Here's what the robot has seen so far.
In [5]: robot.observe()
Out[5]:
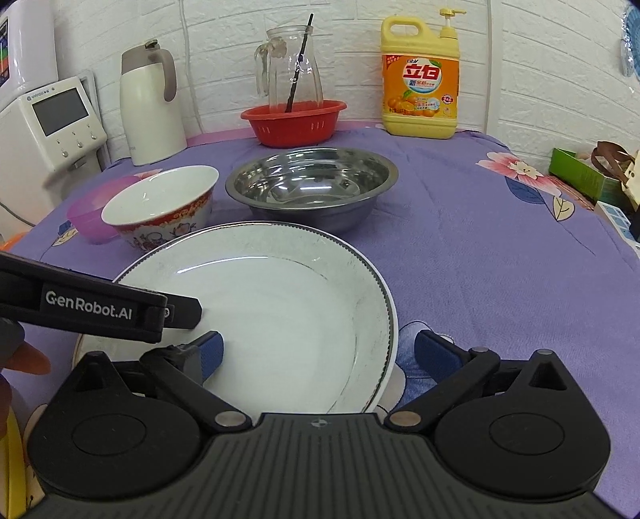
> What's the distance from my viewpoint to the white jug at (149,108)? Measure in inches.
17.6
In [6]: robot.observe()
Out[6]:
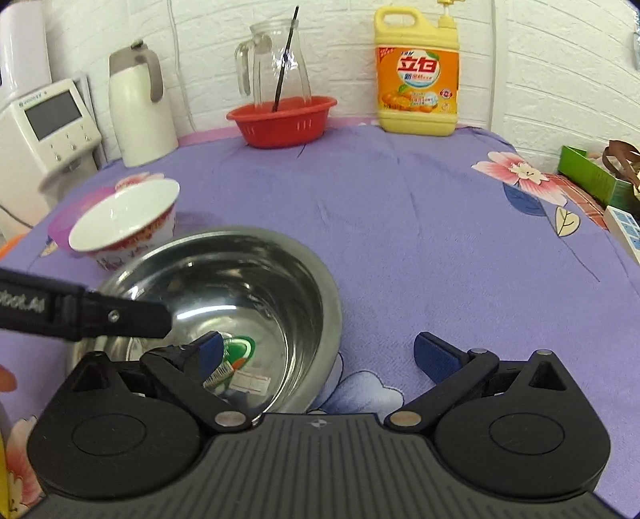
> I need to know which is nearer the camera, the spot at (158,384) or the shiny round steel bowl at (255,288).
spot at (158,384)
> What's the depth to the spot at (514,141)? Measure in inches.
20.7
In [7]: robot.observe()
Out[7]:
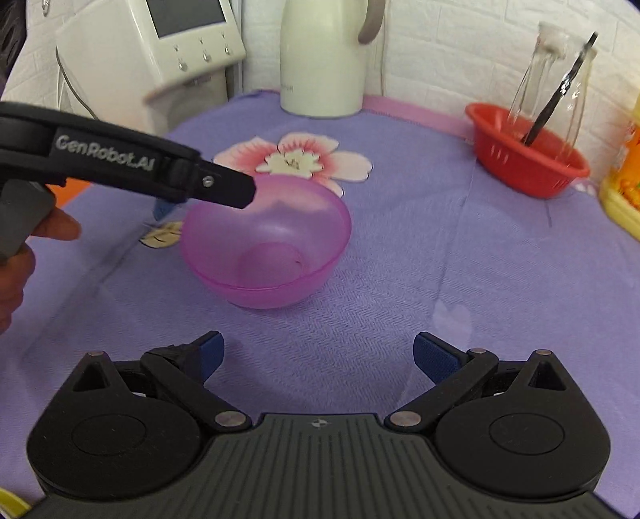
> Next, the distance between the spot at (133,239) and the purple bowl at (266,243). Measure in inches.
4.6
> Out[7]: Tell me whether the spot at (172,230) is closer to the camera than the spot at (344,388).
No.
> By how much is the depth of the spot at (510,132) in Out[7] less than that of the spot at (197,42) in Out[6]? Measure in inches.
6.6
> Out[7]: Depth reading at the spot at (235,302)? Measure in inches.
6.1
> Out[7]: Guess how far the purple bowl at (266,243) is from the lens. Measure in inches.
8.3
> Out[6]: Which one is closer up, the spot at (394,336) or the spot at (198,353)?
spot at (198,353)
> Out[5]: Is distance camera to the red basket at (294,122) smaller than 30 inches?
Yes.
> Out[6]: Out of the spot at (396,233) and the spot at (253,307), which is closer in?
spot at (253,307)
